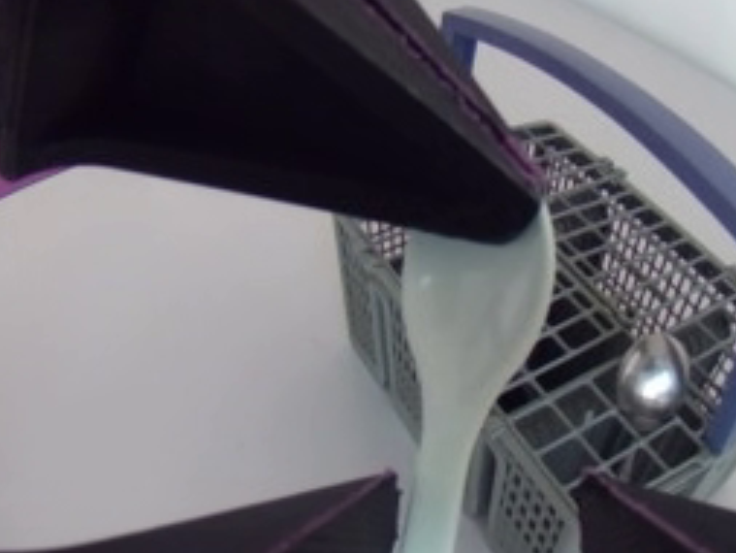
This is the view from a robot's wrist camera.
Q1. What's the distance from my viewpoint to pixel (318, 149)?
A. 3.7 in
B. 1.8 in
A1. A

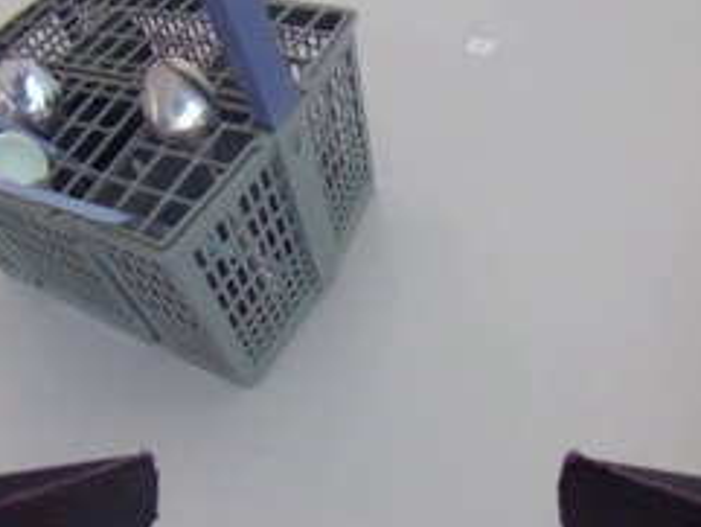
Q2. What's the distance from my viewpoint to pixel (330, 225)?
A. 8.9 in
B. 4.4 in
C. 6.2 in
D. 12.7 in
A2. D

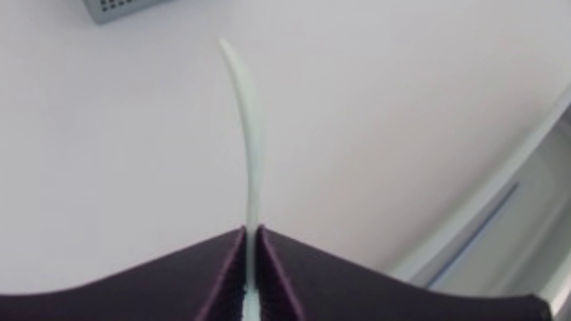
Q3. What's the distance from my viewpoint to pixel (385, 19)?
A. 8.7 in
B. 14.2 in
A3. B

